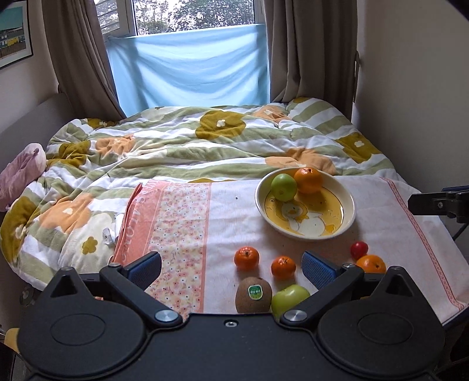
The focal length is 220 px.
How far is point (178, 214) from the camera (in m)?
0.434
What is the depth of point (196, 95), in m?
1.467
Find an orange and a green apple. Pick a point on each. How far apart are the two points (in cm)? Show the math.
Orange: at (308, 179), depth: about 41.8 cm
Green apple: at (285, 299), depth: about 24.9 cm
Gap across the image: about 19.0 cm
Depth gap = 41.8 - 24.9 = 16.9 cm
Total distance = sqrt(gap across the image^2 + depth gap^2) = sqrt(19.0^2 + 16.9^2) = 25.4 cm
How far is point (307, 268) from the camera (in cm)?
12.6
